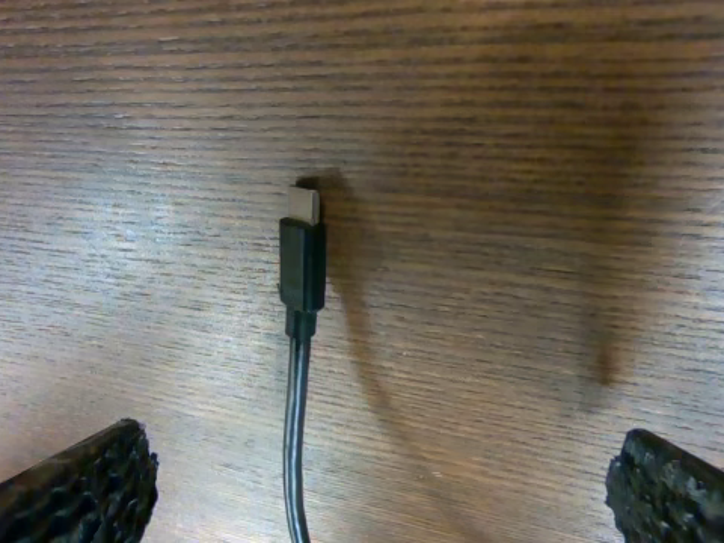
Q1. Depth reading at the spot at pixel column 234, row 115? Measure in meters.
A1. 0.098

Q2. Depth reading at the spot at pixel column 82, row 92? Measure in meters.
A2. 0.109

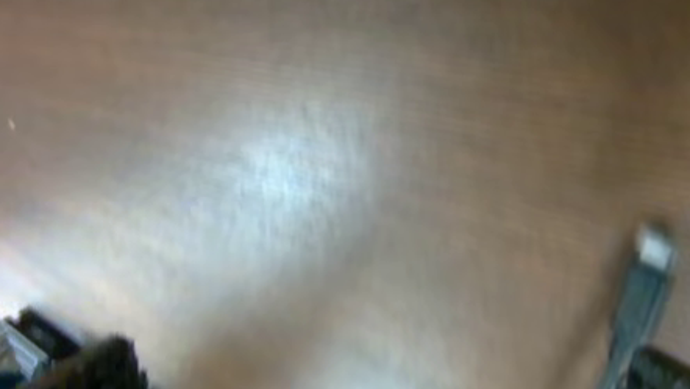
Q3. Depth reading at the spot at pixel column 75, row 299? Measure in meters.
A3. 0.393

Q4. Depth reading at the spot at pixel column 637, row 324? Measure in meters.
A4. 0.115

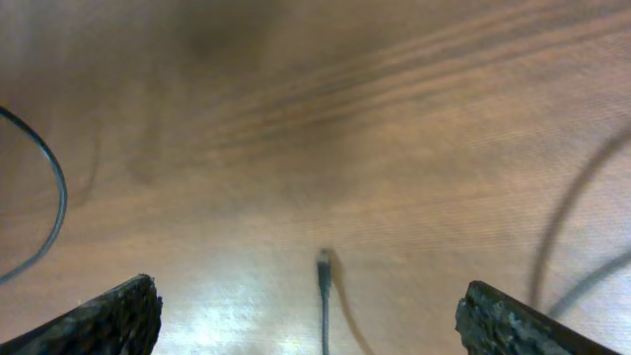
Q5. Depth reading at the spot at pixel column 597, row 223? Measure in meters.
A5. 0.168

Q6. Depth reading at the spot at pixel column 251, row 19? Measure in meters.
A6. 0.253

